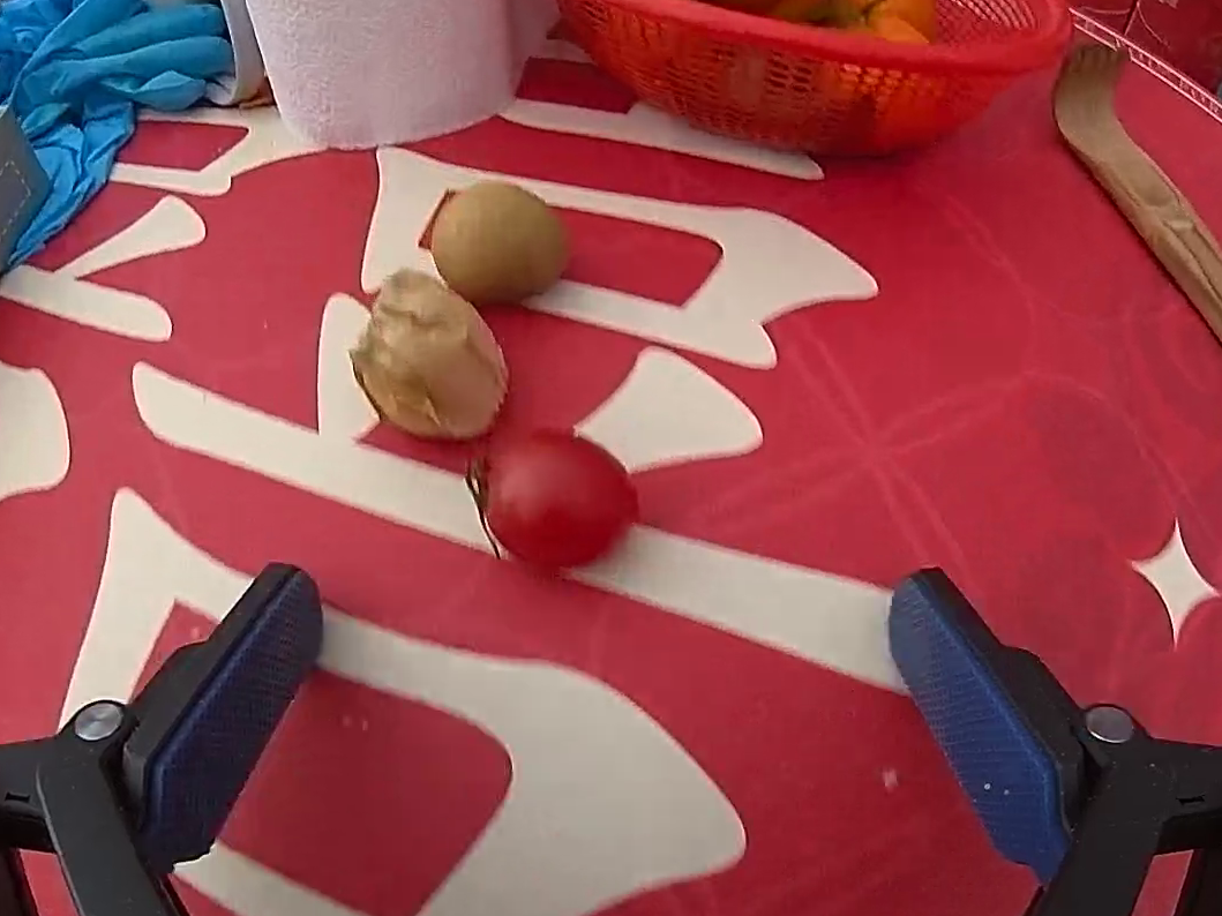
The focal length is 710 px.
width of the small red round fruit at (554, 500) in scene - 0.024 m
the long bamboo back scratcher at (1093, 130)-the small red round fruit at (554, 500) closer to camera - The small red round fruit
